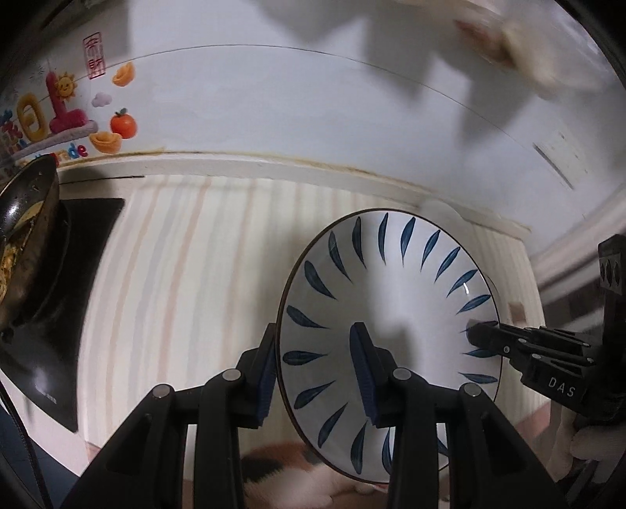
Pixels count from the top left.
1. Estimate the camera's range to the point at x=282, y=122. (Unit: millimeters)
~317 mm
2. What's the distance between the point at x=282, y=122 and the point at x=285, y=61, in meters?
~0.103 m
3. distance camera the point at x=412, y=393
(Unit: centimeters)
~6.2 cm
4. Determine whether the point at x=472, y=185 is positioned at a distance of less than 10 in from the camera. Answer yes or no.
no
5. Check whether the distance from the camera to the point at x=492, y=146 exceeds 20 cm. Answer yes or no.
yes
